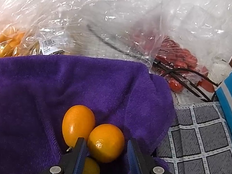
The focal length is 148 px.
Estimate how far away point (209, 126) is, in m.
0.154
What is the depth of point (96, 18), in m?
0.165
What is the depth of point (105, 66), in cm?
17.7
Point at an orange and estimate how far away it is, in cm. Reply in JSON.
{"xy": [106, 142], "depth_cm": 11.7}
